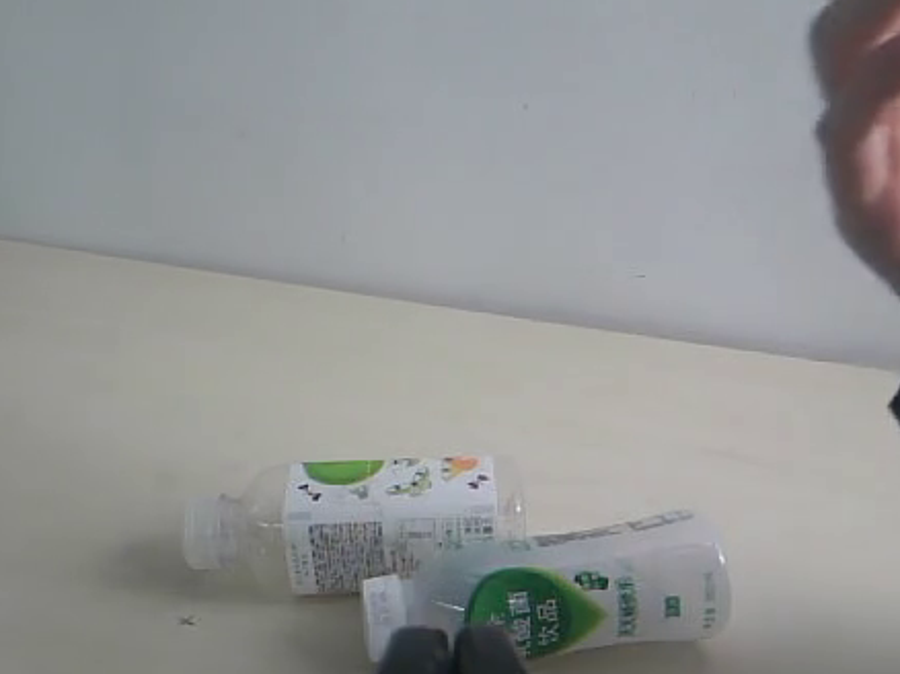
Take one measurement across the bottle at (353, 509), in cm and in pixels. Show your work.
Physical size ~ 7.0 cm
Endpoints: (351, 461), (357, 592)
Size in pixels = sqrt((357 - 351)**2 + (592 - 461)**2) = 131 px
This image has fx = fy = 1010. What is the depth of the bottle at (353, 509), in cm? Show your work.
Depth = focal length * physical size / size in pixels = 1010 * 7.0 / 131 = 54.0 cm
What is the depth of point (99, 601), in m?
0.563
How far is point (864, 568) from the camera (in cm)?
57.2
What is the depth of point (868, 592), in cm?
55.5
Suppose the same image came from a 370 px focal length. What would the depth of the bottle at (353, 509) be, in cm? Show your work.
Depth = focal length * physical size / size in pixels = 370 * 7.0 / 131 = 19.8 cm
